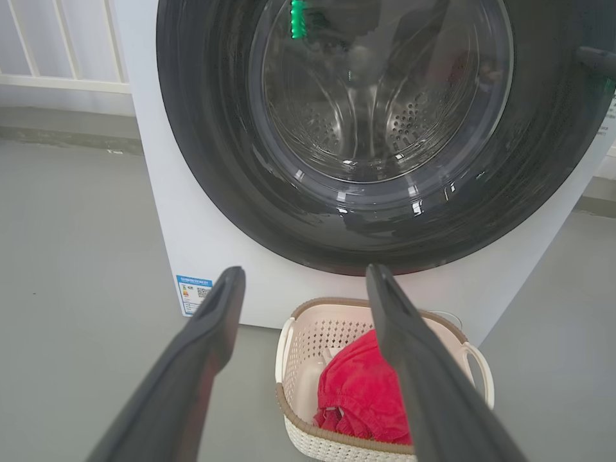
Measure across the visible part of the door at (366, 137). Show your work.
True size ≈ 49.5 cm
Edges: (175, 137), (593, 137)
Apparent size = 593 - 175 = 418 px
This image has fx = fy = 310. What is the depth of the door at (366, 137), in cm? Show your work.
Distance = focal length × true size / apparent size = 310 × 49.5 / 418 = 36.7 cm
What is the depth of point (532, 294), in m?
0.861
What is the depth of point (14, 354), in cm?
59.4
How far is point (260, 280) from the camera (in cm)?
58.1
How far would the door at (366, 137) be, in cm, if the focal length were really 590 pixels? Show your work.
Distance = focal length × true size / apparent size = 590 × 49.5 / 418 = 69.9 cm
